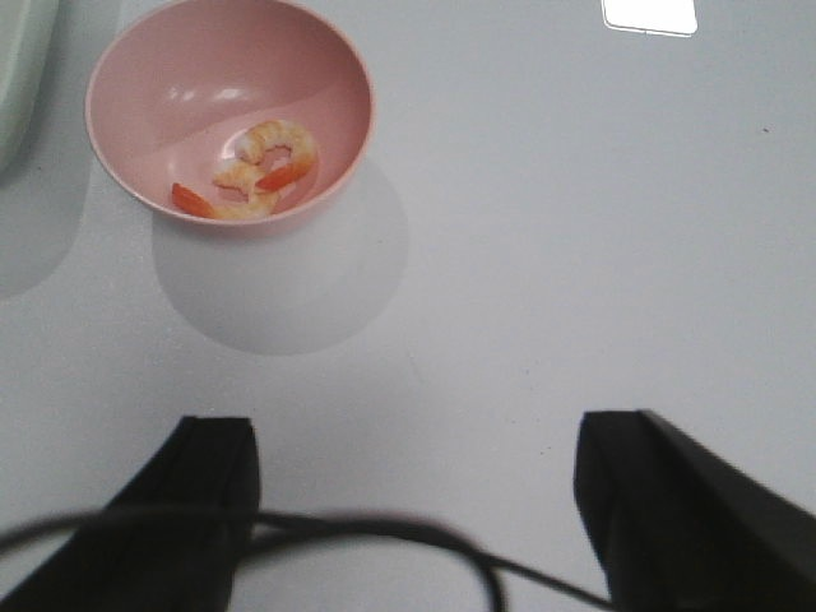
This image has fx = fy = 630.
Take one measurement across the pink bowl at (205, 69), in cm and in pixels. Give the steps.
True span ≈ 13.2 cm
Opposite edges: (86, 112), (372, 112)
Apparent span = 372 - 86 = 286 px
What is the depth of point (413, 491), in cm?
30.1
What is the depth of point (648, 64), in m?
0.422
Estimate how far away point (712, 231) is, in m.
0.376
